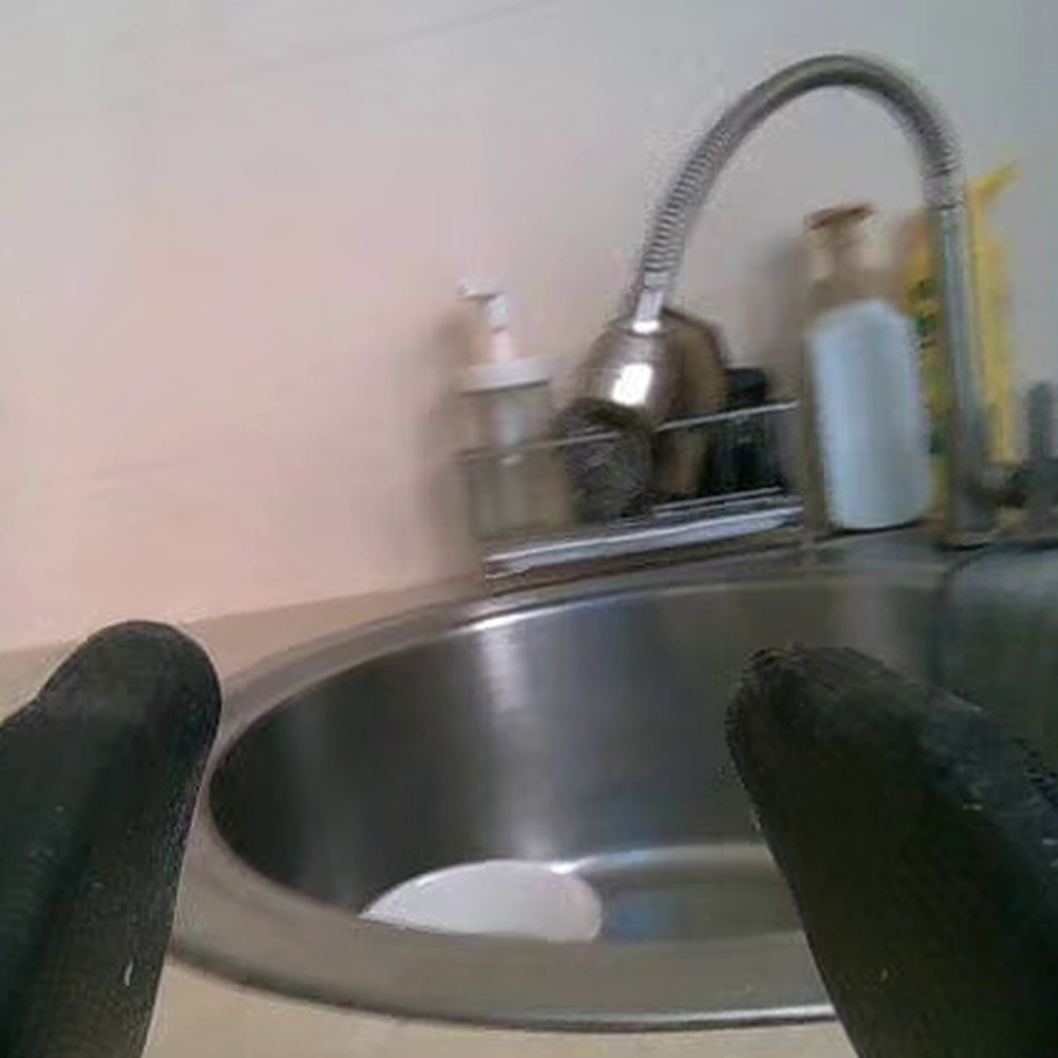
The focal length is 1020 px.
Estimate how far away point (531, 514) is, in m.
0.665
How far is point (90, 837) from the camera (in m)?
0.069
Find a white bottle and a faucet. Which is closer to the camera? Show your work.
White bottle: pixel (872, 436), depth ≈ 61.0 cm
Faucet: pixel (972, 499), depth ≈ 55.2 cm
Compare the depths: 55.2 < 61.0
Closer to the camera: faucet
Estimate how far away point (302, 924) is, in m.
0.282
